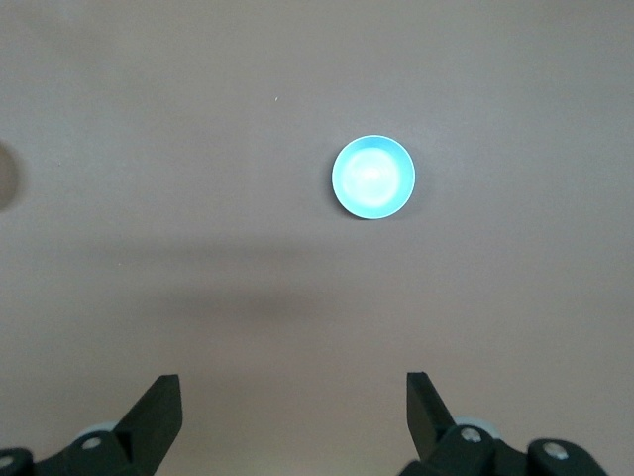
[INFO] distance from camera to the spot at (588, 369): 621 millimeters
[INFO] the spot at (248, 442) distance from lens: 655 millimeters
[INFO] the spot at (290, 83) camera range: 582 millimeters
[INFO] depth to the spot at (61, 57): 586 millimeters
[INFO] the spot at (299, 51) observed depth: 576 millimeters
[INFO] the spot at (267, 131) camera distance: 591 millimeters
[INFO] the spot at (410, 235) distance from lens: 605 millimeters
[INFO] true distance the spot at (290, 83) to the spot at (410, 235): 298 millimeters
